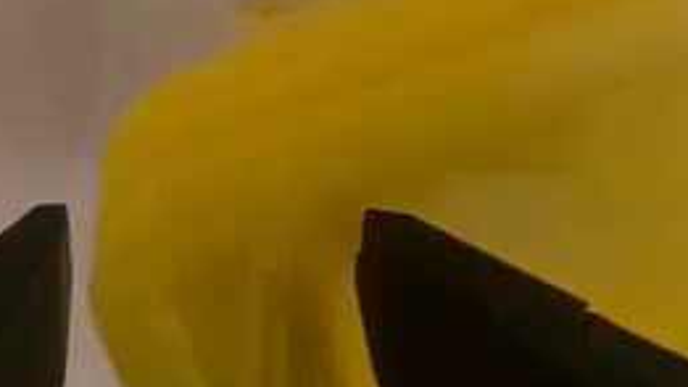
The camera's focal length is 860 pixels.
does the spot at pixel column 96, row 143 exceed 70 mm in distance from the camera
Reply YES or NO.
Answer: YES
From the camera, how far is the spot at pixel column 412, row 77 (mm)? Number only.
Answer: 98
At what distance from the camera does the spot at pixel column 478, row 101 appear (mm)? Number only.
Answer: 100
Report the depth value at the spot at pixel column 388, row 188. (Unit: mm) Number only.
Answer: 106
